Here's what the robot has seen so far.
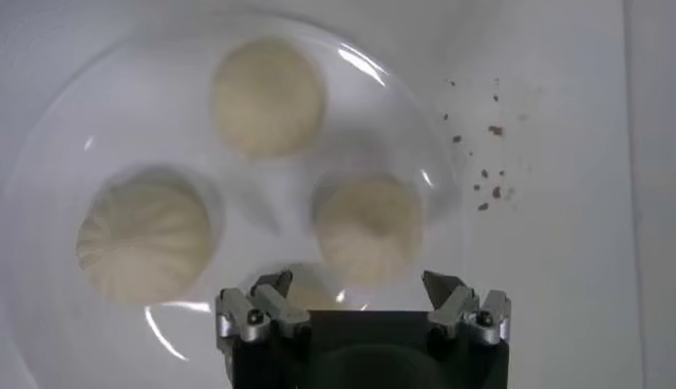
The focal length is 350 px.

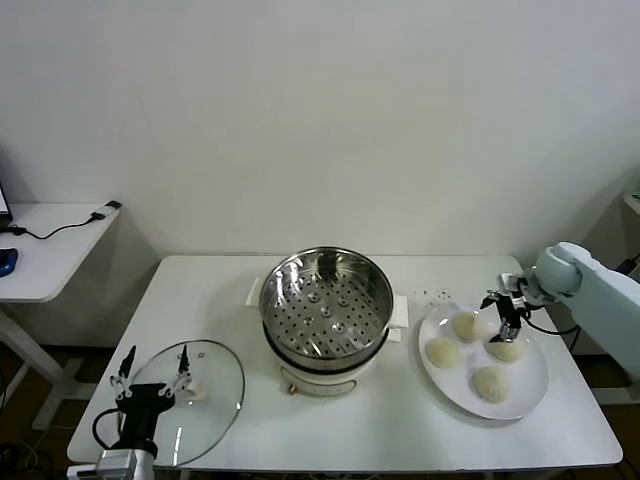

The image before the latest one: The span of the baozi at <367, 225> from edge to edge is 3.4 inches.
